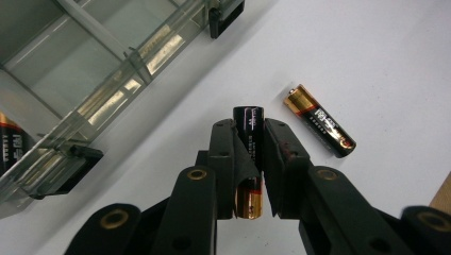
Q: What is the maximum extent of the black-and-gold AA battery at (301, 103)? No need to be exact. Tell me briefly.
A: That's around 5 centimeters.
